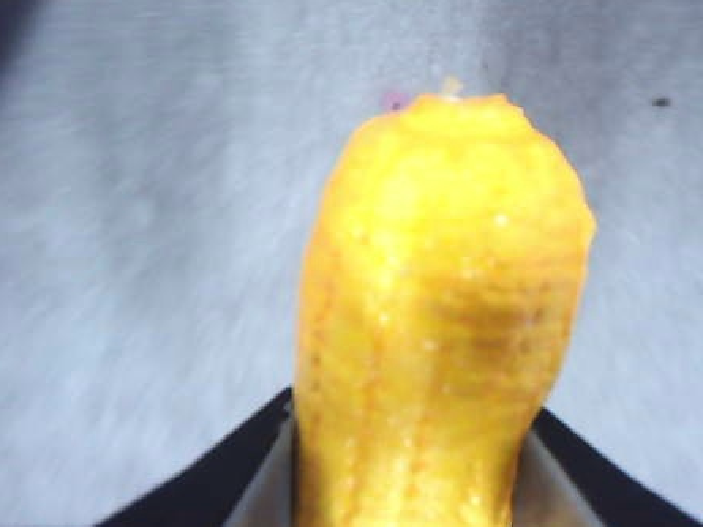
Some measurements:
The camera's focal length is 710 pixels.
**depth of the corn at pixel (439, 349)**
10.1 cm

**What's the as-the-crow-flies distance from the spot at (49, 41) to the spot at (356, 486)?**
21.4 cm

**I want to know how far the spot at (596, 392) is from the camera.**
25.5 cm

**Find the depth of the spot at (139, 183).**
26.5 cm

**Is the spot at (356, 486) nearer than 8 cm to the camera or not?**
no

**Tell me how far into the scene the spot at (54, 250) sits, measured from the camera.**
27.4 cm

